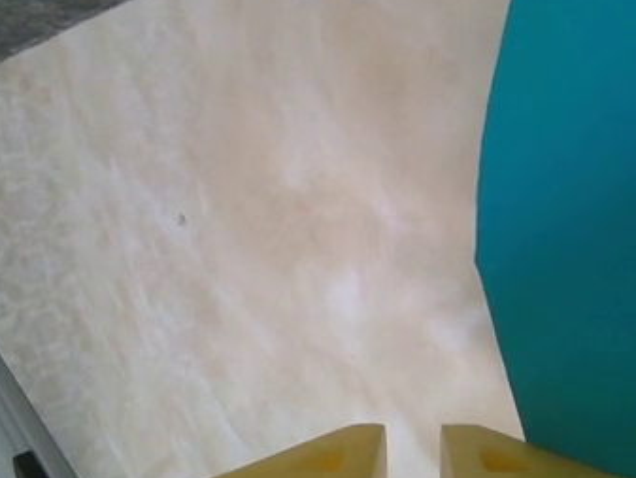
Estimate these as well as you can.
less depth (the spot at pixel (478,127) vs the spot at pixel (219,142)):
The spot at pixel (478,127).
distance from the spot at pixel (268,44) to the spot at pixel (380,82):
3.2 cm.
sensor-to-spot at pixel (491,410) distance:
11.0 cm.
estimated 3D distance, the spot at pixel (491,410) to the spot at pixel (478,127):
4.2 cm.
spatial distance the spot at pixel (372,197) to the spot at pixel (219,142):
5.3 cm.
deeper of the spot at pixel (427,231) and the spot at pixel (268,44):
The spot at pixel (268,44).
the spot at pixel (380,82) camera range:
11.2 cm.
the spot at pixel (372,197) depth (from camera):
12.1 cm.
